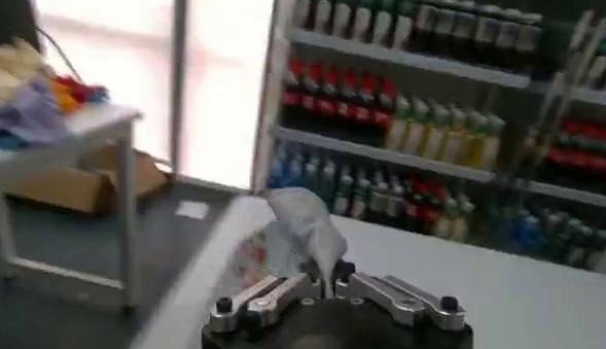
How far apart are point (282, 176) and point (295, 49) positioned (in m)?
0.59

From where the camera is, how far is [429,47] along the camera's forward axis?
1250 mm

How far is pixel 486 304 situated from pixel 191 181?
78.23 inches

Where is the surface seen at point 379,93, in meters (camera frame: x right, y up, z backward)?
(0.289, 0.308, -1.296)

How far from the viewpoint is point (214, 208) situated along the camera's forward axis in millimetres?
2037

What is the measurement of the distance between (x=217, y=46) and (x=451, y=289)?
177.3 cm

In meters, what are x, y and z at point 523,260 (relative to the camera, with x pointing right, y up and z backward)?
(0.395, -0.155, -0.596)

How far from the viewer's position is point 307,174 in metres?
1.37

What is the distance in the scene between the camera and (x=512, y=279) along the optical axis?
0.54m

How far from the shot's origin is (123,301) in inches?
50.33

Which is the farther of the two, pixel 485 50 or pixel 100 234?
pixel 100 234

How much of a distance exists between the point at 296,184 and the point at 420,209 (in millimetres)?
514

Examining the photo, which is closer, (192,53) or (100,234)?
(100,234)

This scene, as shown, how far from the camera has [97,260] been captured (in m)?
1.47

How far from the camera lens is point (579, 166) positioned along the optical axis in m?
1.27

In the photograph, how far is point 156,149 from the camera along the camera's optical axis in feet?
6.99

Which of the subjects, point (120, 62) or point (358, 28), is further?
point (120, 62)
